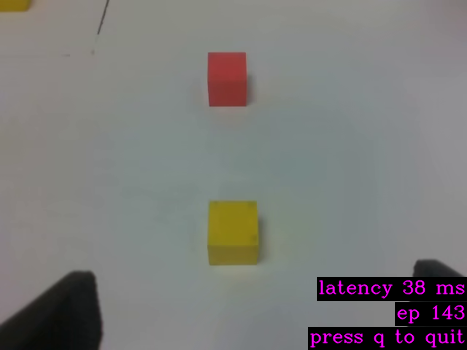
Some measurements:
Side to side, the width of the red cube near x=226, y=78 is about 1.5 in.
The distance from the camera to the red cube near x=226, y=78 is 17.3 in.
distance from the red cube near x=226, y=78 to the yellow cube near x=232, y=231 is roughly 6.6 in
